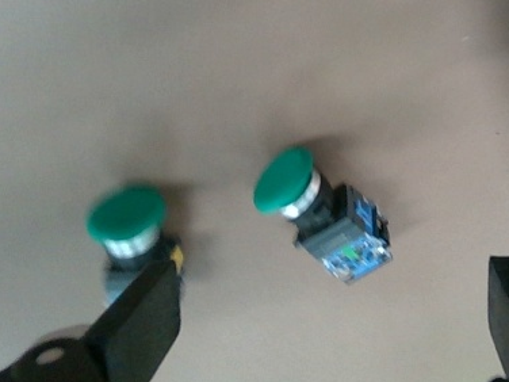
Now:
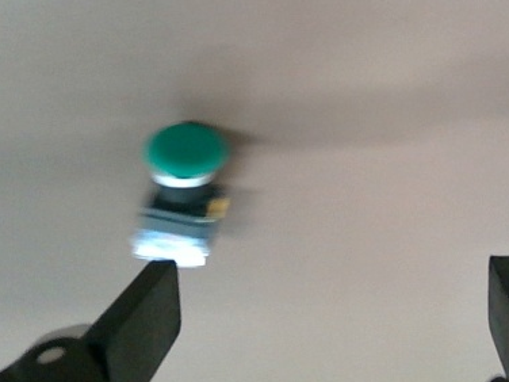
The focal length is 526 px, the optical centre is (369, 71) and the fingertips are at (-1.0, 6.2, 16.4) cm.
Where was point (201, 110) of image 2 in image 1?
[136, 171]
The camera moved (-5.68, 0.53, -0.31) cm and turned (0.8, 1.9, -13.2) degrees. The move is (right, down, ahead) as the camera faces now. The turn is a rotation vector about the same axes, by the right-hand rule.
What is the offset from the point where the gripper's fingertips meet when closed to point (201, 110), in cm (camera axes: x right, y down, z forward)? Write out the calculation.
In image 1: (136, 171)
Lens distortion: small
Corrected for the turn = (136, 171) rotated by (-0.8, -1.9, 13.2) degrees = (96, 121)
Disparity in x = 96 − 201 = -105 px
Pixels from centre = 96 − 369 = -273 px
Depth = (focal length × move right − pixels from centre × move ahead) ÷ disparity = (526 × (-5.68) − (-273) × (-0.31)) ÷ (-105) = (-2987.68 − 84.63) ÷ (-105) = -3072.31 ÷ (-105) = 29.3 cm
Right of the camera = (x − centre x) × depth ÷ focal length = (201 − 369) × 29.3 ÷ 526 = -9.4 cm
Down from the camera = (y − centre y) × depth ÷ focal length = (110 − 71) × 29.3 ÷ 526 = 2.2 cm
Offset = (right, down, depth) − fingertips = (-9.4, 2.2, 29.3) − (-1.0, 6.2, 16.4) = (-8.4, -4.0, 12.9) cm
Between the fingers? no
